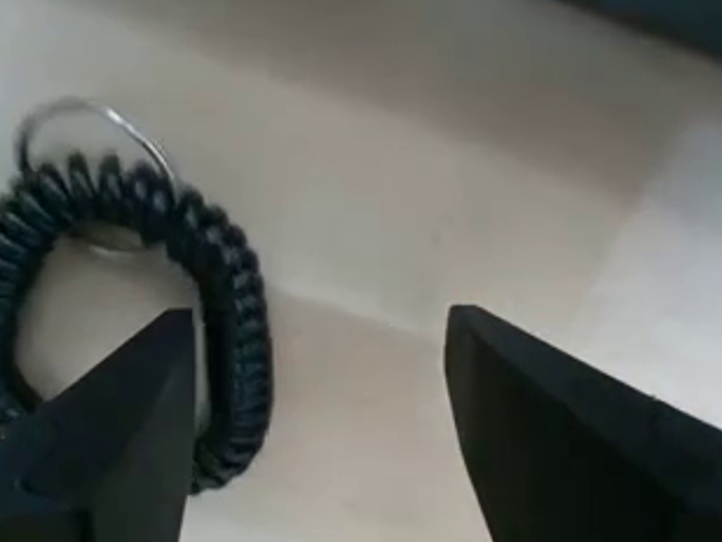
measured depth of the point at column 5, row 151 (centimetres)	10.8
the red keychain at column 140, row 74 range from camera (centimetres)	Not in view.
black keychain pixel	column 113, row 310
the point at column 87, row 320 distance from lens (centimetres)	11.9
